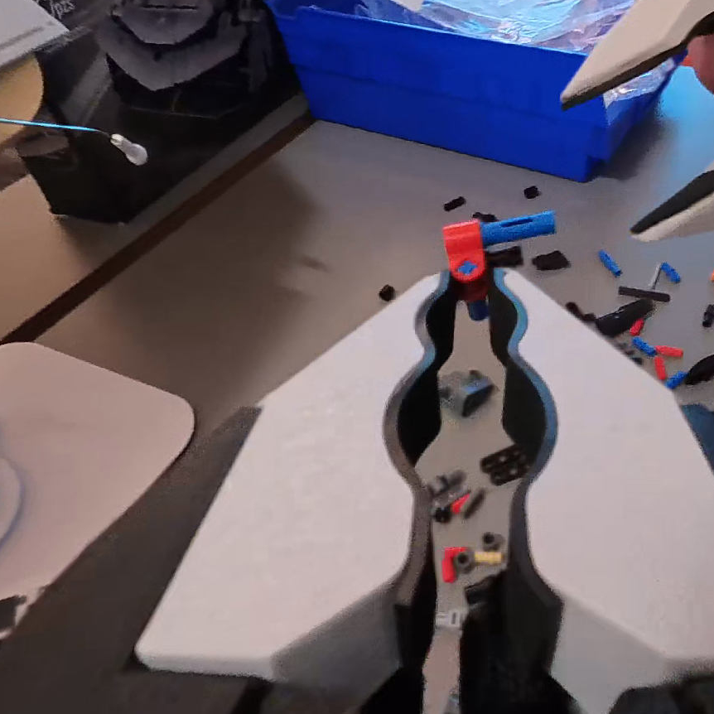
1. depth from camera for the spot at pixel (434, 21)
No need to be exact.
~0.49 m
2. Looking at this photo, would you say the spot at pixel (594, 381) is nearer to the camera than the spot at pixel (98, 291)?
yes
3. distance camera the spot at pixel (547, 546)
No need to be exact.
~0.07 m
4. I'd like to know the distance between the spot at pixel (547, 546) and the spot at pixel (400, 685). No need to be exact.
~0.23 m
